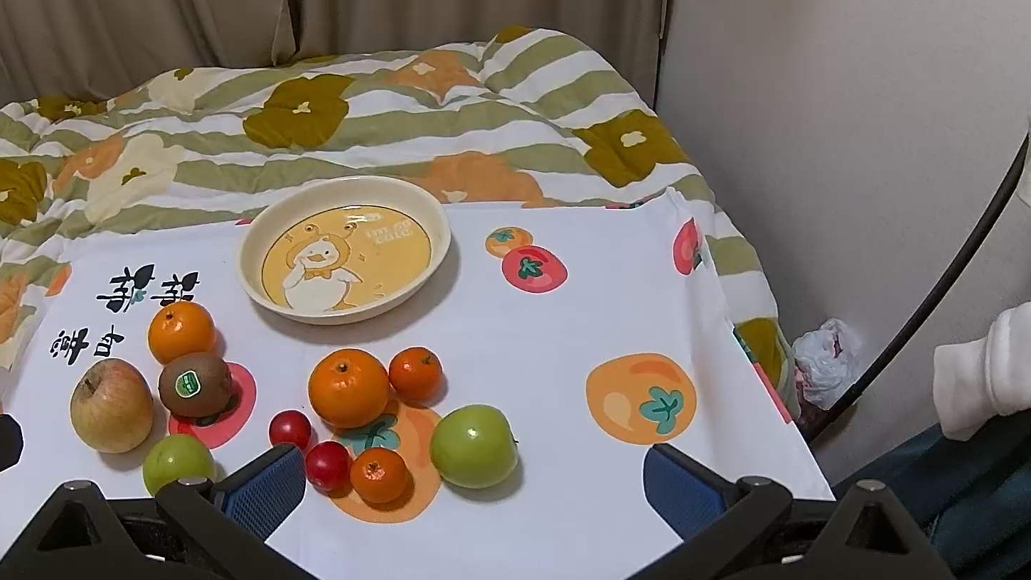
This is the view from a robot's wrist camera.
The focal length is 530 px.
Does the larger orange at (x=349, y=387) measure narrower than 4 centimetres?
no

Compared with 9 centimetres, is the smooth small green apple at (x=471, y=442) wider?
no

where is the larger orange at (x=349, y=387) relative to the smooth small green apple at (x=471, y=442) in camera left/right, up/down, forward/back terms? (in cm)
left: 8.3, up: 2.9, forward: 3.5

